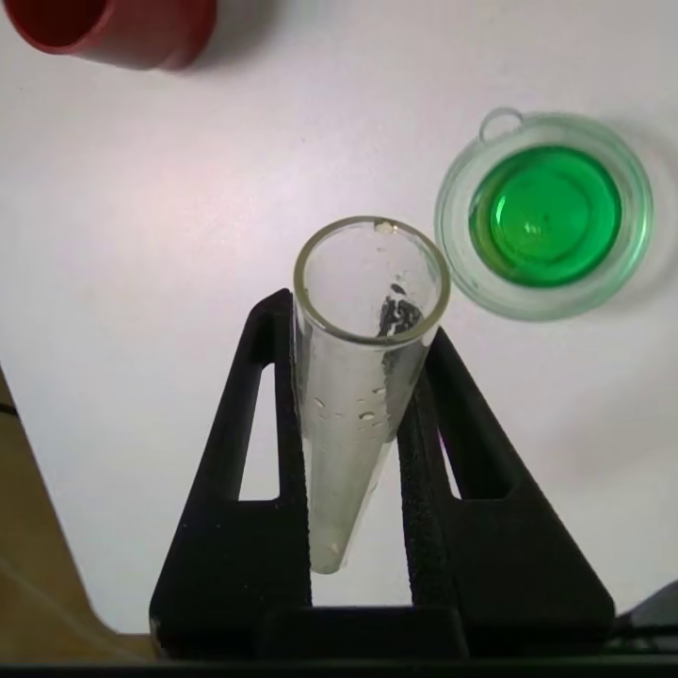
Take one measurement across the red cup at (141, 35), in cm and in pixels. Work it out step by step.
Real size ≈ 10.1 cm
Endpoints: (21, 35), (209, 35)
Size in pixels = 209 − 21 = 188 px
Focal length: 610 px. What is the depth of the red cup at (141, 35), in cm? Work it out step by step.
Distance from the camera = focal length × real size ÷ size in pixels = 610 × 10.1 ÷ 188 = 32.8 cm
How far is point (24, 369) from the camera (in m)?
0.492
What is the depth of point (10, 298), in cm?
48.2
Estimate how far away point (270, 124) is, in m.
0.354
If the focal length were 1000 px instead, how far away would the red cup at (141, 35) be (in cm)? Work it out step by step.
Distance from the camera = focal length × real size ÷ size in pixels = 1000 × 10.1 ÷ 188 = 53.7 cm
